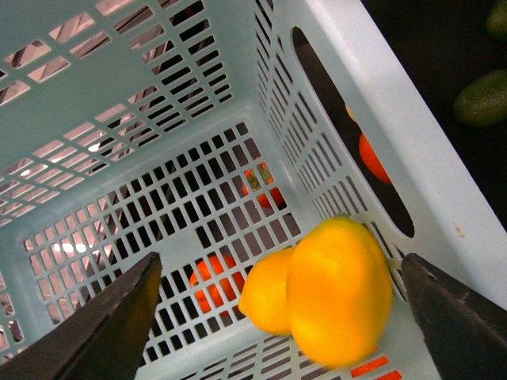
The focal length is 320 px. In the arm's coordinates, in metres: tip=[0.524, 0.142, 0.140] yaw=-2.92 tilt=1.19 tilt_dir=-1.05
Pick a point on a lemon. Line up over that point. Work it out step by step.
Lemon: at (339, 288)
Spot straight below the gripper: (374, 315)
Error right in the image ≈ -0.012 m
Error up in the image ≈ 0.013 m
Image right, in the arm's axes = (cos(yaw), sin(yaw)) = (cos(-2.92), sin(-2.92)) = (-0.976, -0.220)
Image up, in the arm's axes = (-sin(yaw), cos(yaw)) = (0.220, -0.976)
Move = error right × image right + error up × image up = -0.012 × (-0.976, -0.220) + 0.013 × (0.220, -0.976) = (0.015, -0.010) m
Goal = tip + move = (0.524, 0.142) + (0.015, -0.010) = (0.539, 0.132) m
Distance to move = √(0.015² + (-0.010)²) = 0.018 m
Lined up to begin with (within 0.02 m)? 0.018 < 0.02, so yes
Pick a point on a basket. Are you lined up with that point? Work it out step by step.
Basket: at (380, 127)
Spot straight below the gripper: (374, 315)
Error right in the image ≈ 0.039 m
Error up in the image ≈ 0.046 m
Image right, in the arm's axes = (cos(yaw), sin(yaw)) = (cos(-2.92), sin(-2.92)) = (-0.976, -0.220)
Image up, in the arm's axes = (-sin(yaw), cos(yaw)) = (0.220, -0.976)
Move = error right × image right + error up × image up = 0.039 × (-0.976, -0.220) + 0.046 × (0.220, -0.976) = (-0.028, -0.053) m
Goal = tip + move = (0.524, 0.142) + (-0.028, -0.053) = (0.496, 0.089) m
Distance to move = √((-0.028)² + (-0.053)²) = 0.060 m
Lined up (within 0.02 m)? 0.060 ≥ 0.02, so no
